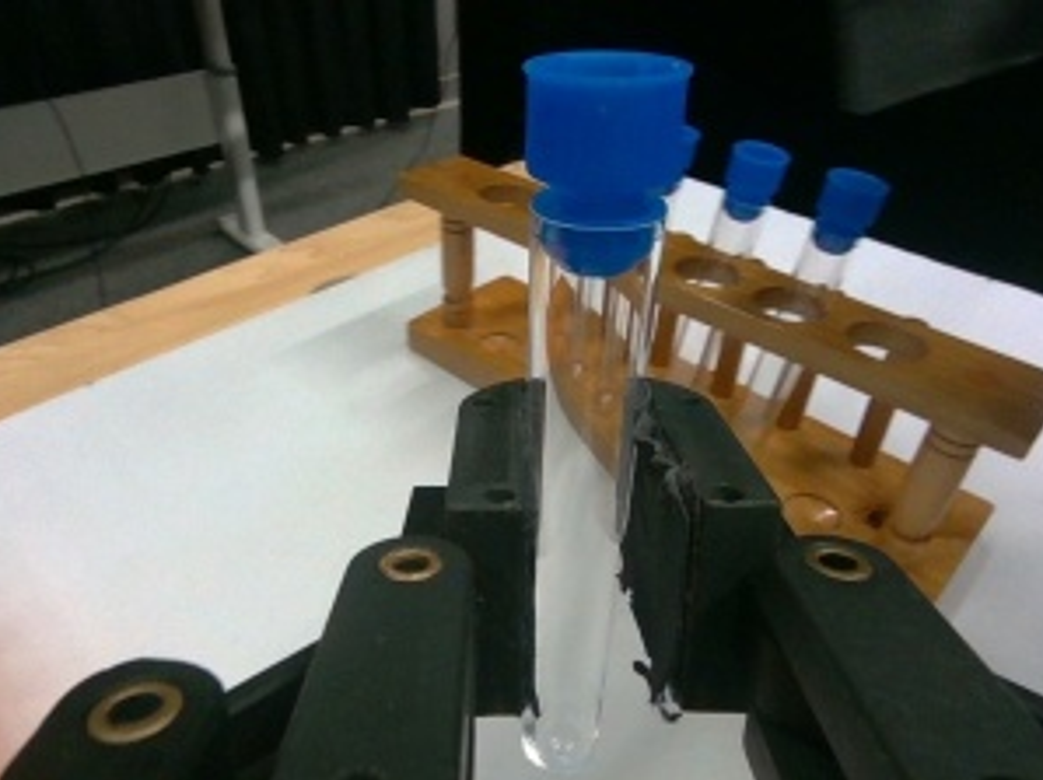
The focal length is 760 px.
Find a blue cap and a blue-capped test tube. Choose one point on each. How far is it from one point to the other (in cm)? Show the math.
Blue cap: pixel (855, 190), depth ≈ 20.5 cm
Blue-capped test tube: pixel (607, 148), depth ≈ 6.1 cm
Gap in the image plane ≈ 9.5 cm
Depth gap = 20.5 − 6.1 = 14.4 cm
Straight-line distance = √(gap in the image plane² + depth gap²) = √(9.5² + 14.4²) = 17.3 cm
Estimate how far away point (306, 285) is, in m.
0.452
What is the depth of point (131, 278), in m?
1.666
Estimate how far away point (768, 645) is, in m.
0.075
